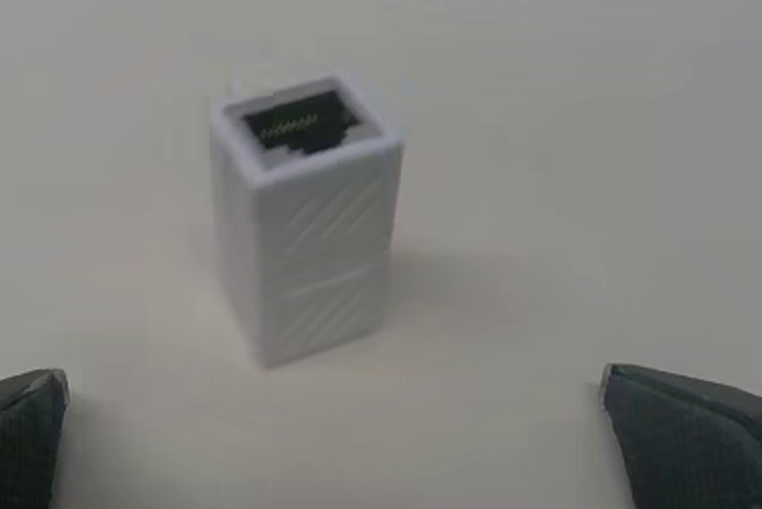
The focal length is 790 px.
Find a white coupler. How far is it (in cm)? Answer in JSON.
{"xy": [304, 222], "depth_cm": 9.6}
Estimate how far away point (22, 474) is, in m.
0.083
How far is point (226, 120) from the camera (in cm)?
9.5
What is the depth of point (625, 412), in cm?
9.6
